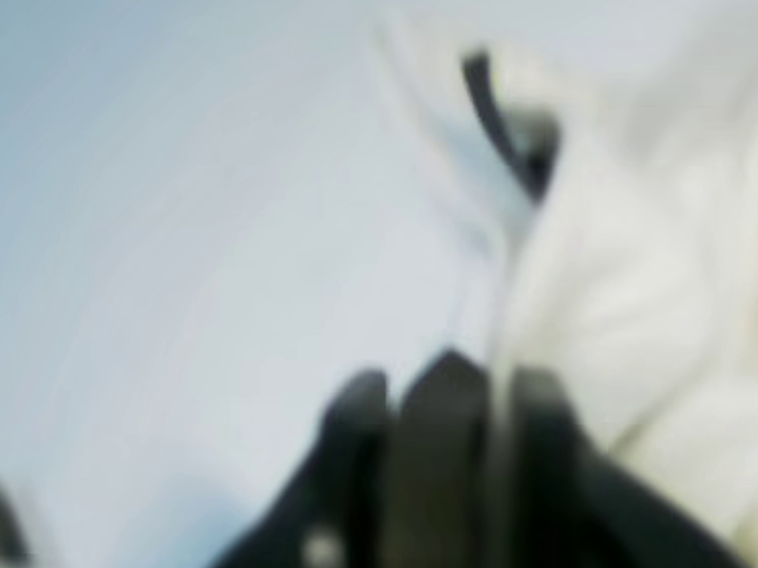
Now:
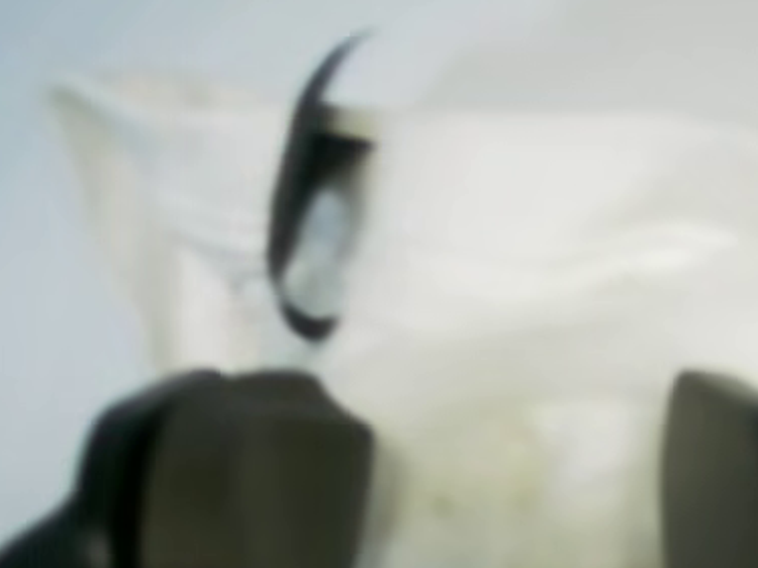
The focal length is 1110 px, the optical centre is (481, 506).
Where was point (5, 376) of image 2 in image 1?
[168, 491]
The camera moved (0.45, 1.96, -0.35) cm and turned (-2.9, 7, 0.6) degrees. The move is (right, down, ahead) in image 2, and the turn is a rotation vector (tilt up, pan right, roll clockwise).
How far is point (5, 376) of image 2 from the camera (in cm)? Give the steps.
In image 1: (168, 491)
Lens distortion: small
Without the rotation = (168, 491) rotated by (2.9, -7, -0.6) degrees = (14, 437)
Parallax in y = 437 - 376 = 61 px
Pixels from centre = 437 - 506 = -69 px
Depth = (focal length * move down - pixels from centre * move ahead) / parallax = (1110 * 1.96 - (-69) * (-0.35)) / 61 = (2175.6 - 24.15) / 61 = 2151.45 / 61 = 35.3 cm
